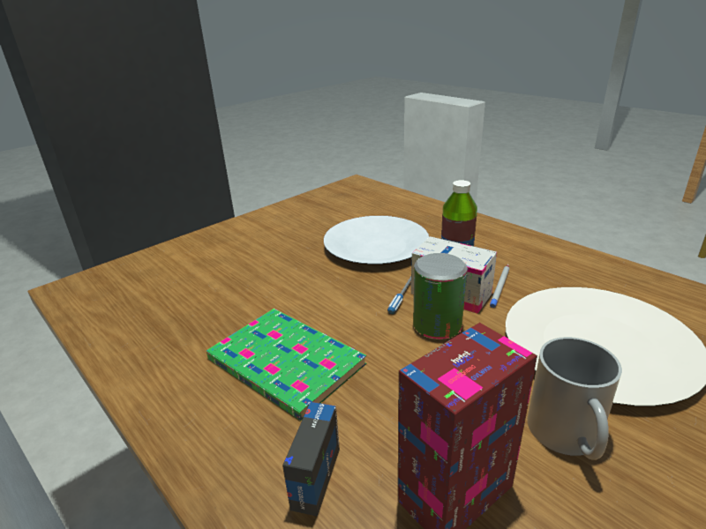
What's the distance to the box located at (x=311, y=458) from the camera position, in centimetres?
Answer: 46.0 centimetres
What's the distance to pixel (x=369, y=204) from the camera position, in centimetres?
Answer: 116.9 centimetres
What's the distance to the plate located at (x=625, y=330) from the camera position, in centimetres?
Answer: 71.2 centimetres
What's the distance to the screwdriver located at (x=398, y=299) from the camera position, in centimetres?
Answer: 79.0 centimetres
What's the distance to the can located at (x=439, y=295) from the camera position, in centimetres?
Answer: 67.4 centimetres
